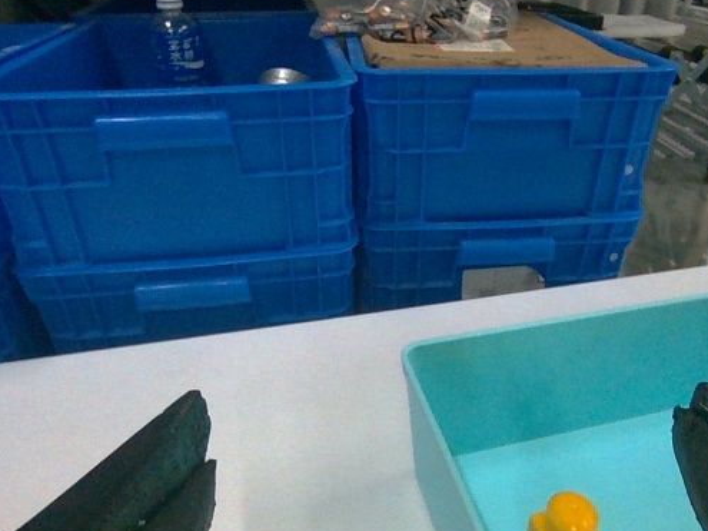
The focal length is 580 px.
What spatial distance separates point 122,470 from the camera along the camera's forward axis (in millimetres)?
80

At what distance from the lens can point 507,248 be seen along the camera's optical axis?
24.09 inches

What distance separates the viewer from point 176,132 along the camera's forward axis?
1.564 feet

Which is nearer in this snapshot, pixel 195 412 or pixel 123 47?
pixel 195 412

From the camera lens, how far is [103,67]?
0.80 meters

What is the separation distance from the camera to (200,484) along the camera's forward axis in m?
0.10

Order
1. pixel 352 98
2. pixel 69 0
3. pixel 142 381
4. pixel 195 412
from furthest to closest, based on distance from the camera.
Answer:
pixel 69 0, pixel 352 98, pixel 142 381, pixel 195 412

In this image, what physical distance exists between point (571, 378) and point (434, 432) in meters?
0.15

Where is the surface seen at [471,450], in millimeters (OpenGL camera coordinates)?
(82, -129, -397)

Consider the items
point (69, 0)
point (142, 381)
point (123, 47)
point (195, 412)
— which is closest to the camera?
point (195, 412)

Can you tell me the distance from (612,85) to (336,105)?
0.27m

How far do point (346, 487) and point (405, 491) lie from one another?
3.9 cm

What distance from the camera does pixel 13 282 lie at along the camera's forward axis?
558mm

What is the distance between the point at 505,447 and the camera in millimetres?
400

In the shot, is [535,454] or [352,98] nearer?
[535,454]

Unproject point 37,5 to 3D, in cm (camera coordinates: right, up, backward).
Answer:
(-62.3, 51.7, -119.8)

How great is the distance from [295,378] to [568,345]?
0.22m

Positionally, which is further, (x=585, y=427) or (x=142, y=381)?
(x=142, y=381)

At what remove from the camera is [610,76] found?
53.8 centimetres

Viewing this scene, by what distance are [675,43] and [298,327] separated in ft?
5.44

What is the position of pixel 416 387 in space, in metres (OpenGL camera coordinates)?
(0.035, -0.067, -0.313)

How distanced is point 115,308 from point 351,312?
232mm

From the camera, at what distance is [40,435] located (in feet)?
1.45
